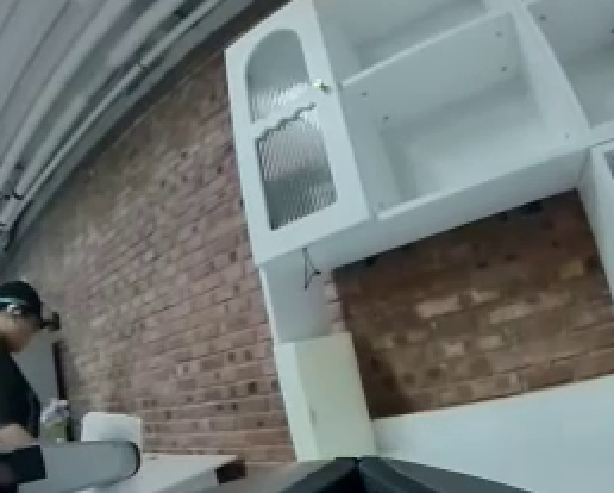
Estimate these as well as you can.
Query: How far does the camera sit from the spot at 381,403?
Options: 1850 mm | 908 mm
Result: 908 mm
Query: How far does the camera sit from the spot at 553,370?
Options: 480 mm | 956 mm | 677 mm | 1350 mm
Result: 677 mm
Query: How far does the camera sit from the spot at 596,246?
Options: 1215 mm | 2225 mm | 4076 mm | 663 mm
Result: 663 mm
Query: How far does the camera sit from the spot at 339,429?
Options: 446 mm | 714 mm
Result: 714 mm
Query: How far does the camera sit from the spot at 212,241?
Options: 786 mm | 1339 mm
Result: 1339 mm
Query: How far does the camera sit from the spot at 536,451?
Options: 2450 mm | 1129 mm | 520 mm
Result: 520 mm
Query: In three-dimensional space, how far apart are the spot at 596,246 and the spot at 339,391?
Options: 684 mm | 319 mm
Result: 684 mm
Query: From where this photo was taken, how far away is the spot at 339,391?
Options: 403 mm | 214 mm | 1424 mm | 757 mm
Result: 757 mm
